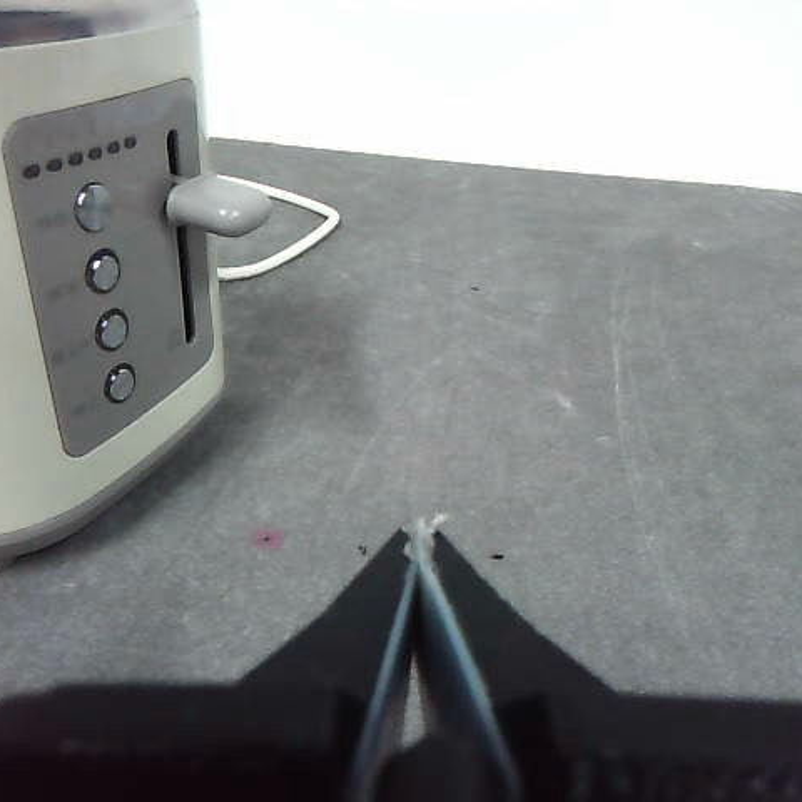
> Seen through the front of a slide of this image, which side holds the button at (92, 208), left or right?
left
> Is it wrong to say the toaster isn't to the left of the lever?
yes
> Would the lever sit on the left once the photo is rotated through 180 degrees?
no
